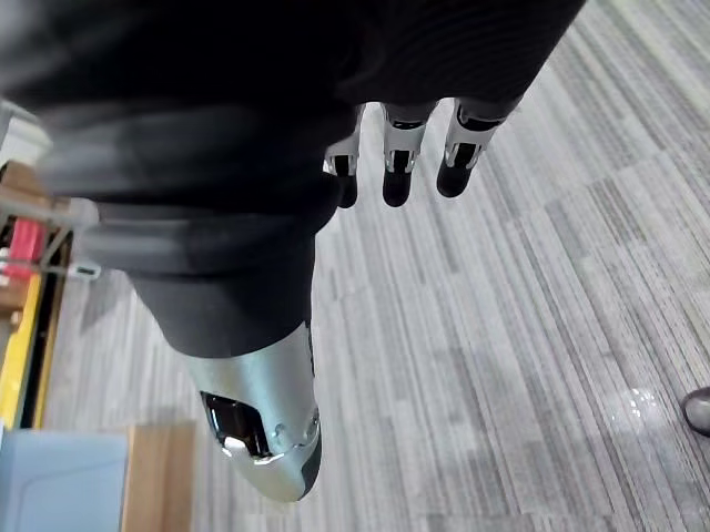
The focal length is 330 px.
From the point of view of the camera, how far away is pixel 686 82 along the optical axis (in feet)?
1.81

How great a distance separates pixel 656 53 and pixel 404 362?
74.4 centimetres

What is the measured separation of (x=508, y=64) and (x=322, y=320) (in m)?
0.87

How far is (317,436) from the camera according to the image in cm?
9.5

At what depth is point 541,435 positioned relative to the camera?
0.53 metres

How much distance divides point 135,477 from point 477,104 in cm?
131.8

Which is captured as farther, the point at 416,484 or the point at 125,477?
the point at 125,477

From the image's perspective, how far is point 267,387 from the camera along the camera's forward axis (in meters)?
0.07

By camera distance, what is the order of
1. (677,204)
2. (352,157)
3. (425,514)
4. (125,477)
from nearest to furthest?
(352,157) → (677,204) → (425,514) → (125,477)

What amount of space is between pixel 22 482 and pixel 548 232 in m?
1.36

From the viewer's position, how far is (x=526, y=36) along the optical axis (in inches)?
2.44

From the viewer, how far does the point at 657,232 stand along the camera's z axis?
1.714ft

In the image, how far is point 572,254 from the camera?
1.909ft

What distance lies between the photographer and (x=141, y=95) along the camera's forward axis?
40mm

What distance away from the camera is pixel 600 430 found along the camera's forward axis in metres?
0.49

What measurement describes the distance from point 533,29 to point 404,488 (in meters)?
0.74

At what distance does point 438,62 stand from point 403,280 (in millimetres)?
732

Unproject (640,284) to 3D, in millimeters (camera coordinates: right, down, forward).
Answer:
(453, 11, 516)

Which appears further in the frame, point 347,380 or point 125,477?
point 125,477

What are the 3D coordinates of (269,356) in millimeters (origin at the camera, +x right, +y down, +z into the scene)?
(-16, 16, 69)

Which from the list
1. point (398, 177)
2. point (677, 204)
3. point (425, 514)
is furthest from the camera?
point (425, 514)

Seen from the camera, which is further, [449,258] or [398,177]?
[449,258]

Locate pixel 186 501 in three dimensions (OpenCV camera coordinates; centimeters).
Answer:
(-51.6, 72.4, 107.5)
